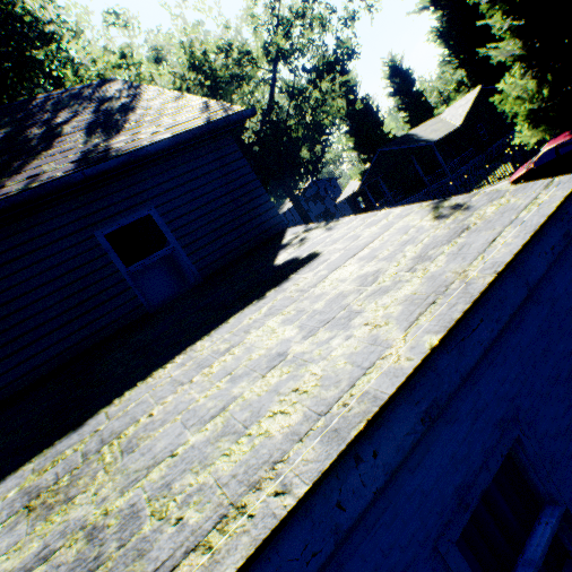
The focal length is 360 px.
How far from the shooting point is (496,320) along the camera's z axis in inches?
92.1

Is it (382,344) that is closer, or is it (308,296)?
(382,344)

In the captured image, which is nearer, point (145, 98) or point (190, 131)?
point (190, 131)

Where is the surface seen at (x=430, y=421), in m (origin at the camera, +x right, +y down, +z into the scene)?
(0.81, 0.75, 1.99)

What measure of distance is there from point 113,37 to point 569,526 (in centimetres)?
1754

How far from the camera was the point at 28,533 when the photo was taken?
2.30m

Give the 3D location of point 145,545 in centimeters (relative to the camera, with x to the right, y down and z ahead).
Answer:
(-62, 116, 175)

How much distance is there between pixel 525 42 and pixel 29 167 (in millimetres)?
21243

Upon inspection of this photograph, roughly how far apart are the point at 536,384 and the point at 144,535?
2.60m

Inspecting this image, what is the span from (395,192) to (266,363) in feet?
138

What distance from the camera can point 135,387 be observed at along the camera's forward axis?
11.7 feet

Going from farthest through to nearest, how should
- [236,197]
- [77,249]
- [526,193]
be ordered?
[236,197] → [77,249] → [526,193]

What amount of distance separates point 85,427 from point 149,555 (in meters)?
1.94

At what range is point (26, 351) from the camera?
557 centimetres

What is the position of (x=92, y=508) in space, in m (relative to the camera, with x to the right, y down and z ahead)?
(-1.08, 1.24, 2.21)

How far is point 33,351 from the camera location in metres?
5.60

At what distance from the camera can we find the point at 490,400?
7.51 ft

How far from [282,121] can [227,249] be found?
1093 centimetres

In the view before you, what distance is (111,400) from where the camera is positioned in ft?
11.7

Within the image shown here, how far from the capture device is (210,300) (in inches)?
204

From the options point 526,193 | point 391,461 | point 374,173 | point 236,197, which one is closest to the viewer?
point 391,461

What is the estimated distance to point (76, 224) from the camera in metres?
6.01
